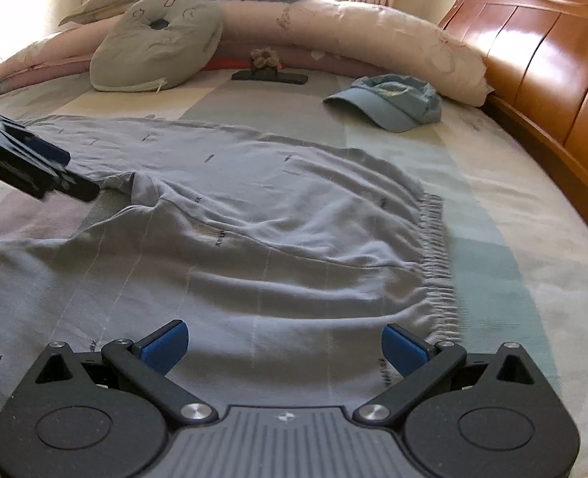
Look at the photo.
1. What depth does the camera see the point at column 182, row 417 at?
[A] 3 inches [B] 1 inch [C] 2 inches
C
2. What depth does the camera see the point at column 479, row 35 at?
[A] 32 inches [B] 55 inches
A
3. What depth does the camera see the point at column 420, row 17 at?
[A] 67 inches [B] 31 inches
A
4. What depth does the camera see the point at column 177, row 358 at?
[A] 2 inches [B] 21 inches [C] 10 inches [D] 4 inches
D
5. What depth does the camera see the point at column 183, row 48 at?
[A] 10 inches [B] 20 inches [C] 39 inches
B
